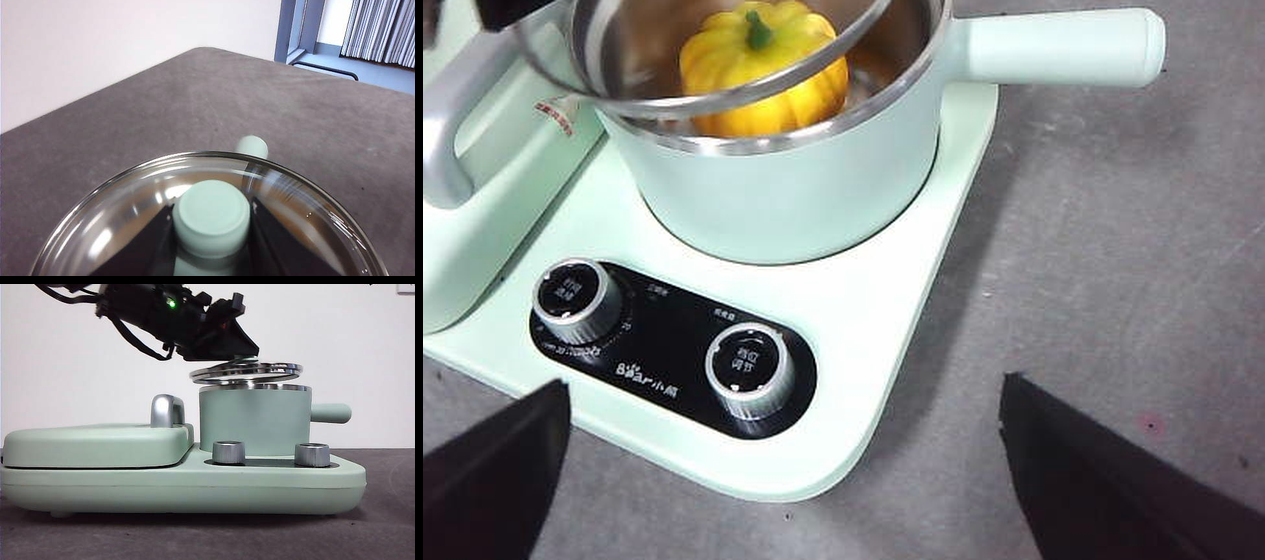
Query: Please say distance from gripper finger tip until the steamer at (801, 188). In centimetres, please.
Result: 15.3
